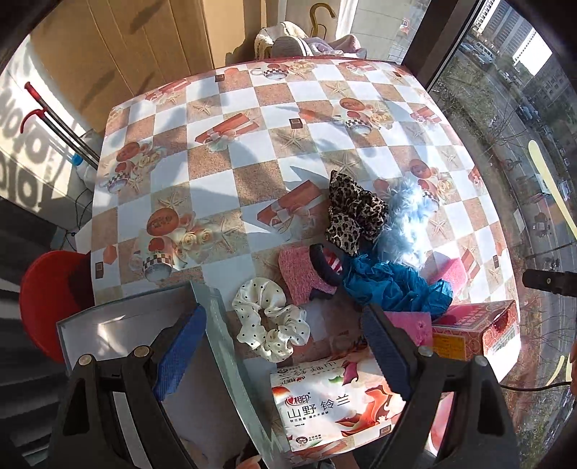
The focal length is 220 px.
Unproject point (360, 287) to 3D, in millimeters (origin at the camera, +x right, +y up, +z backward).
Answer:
(84, -45, -229)

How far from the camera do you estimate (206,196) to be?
0.945 ft

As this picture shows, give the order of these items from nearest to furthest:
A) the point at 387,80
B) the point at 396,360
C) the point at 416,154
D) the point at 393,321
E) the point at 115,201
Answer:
the point at 396,360
the point at 393,321
the point at 115,201
the point at 416,154
the point at 387,80

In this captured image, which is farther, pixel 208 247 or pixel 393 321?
pixel 208 247

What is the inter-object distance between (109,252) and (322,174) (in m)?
0.341

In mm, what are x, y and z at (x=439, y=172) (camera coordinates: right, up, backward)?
(293, 137, -323)

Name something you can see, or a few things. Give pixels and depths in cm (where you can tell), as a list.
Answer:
- red stool (54, 299)
- leopard scrunchie (352, 211): 24.5 cm
- red carton (476, 328)
- fluffy light-blue scrunchie (406, 220): 24.9 cm
- grey box (216, 325)
- tissue pack (332, 400): 17.6 cm

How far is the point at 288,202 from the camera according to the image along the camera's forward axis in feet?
0.956

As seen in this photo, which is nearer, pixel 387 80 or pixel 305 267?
pixel 305 267

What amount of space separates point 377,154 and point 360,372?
1.041 ft

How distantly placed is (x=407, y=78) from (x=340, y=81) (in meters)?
0.234

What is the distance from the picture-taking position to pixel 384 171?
313 millimetres

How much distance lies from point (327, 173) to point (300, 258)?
5.51 inches

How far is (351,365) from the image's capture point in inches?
7.63

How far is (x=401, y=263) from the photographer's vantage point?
0.238m

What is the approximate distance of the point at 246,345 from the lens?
0.246 metres

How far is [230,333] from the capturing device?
0.248m

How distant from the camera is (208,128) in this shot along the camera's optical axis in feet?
1.037
